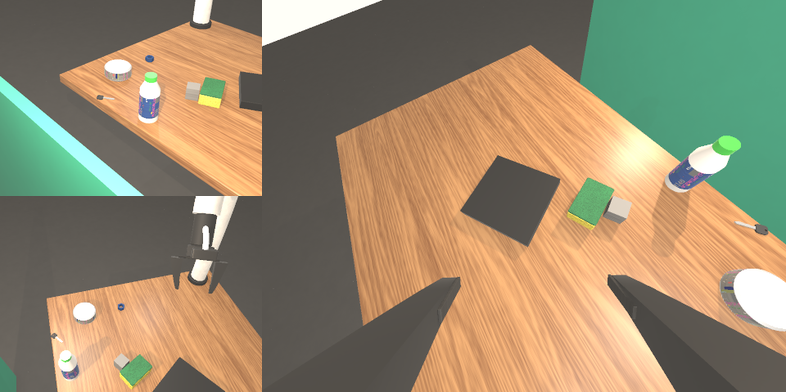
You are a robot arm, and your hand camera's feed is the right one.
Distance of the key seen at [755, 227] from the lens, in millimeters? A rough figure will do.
351 millimetres

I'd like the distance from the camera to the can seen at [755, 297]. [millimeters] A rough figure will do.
282 millimetres

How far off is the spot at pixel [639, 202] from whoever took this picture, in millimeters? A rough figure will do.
399 millimetres

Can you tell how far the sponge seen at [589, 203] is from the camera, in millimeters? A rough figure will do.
370 millimetres

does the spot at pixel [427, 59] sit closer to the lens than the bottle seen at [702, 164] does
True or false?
False

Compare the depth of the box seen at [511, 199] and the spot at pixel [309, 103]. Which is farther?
The spot at pixel [309, 103]

